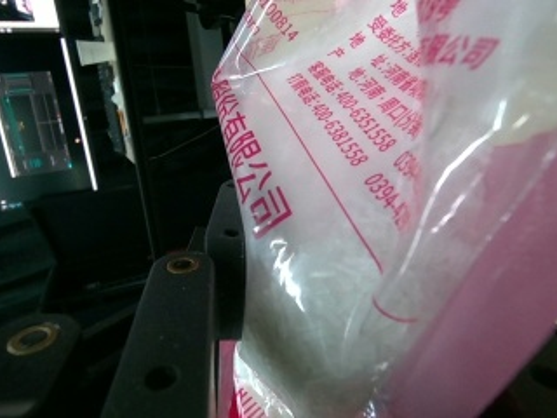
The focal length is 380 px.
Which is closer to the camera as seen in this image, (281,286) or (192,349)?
(192,349)

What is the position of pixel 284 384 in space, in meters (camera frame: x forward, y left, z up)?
(0.078, -0.001, -0.036)

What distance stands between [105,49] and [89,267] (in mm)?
1303

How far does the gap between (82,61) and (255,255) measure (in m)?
1.43

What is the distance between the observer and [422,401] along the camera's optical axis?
0.194 ft

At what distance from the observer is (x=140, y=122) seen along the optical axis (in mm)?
1253

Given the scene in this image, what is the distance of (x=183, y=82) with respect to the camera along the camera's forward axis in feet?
6.26

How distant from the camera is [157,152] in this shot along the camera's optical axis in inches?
70.53

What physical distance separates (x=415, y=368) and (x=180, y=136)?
1861 mm

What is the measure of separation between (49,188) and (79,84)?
19.11 inches

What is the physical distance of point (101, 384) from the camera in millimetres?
62

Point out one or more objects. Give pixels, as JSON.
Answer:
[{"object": "bag", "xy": [397, 209]}]

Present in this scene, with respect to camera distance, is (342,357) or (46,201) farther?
(46,201)

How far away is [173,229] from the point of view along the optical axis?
171.5 cm

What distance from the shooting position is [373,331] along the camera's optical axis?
67 mm

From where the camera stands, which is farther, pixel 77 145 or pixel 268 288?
pixel 77 145

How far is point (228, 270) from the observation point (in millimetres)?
86

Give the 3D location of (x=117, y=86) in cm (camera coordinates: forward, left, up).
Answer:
(125.5, 53.7, 40.9)
